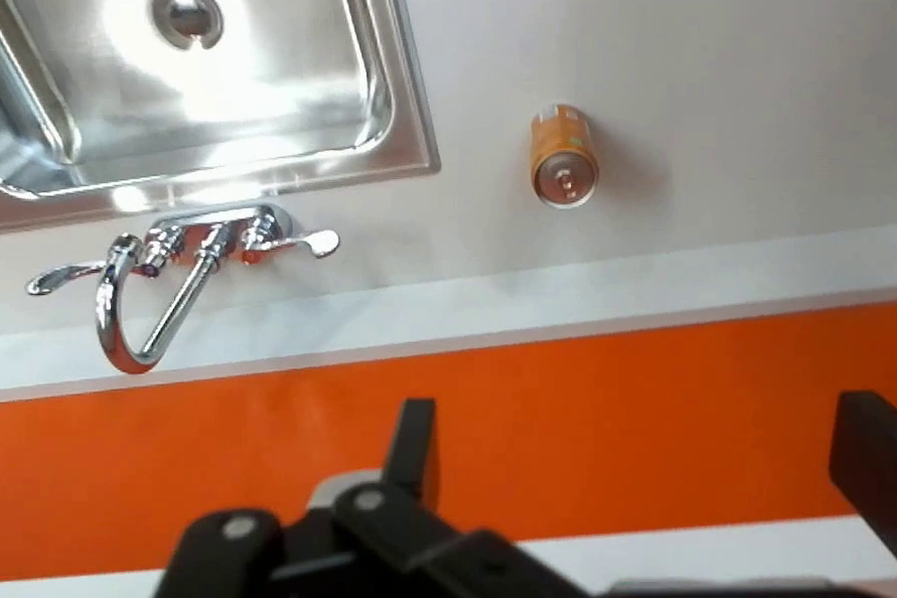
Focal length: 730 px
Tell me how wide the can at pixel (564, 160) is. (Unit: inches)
Approx. 2.2 in
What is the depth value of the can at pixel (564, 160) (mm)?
Approx. 624 mm
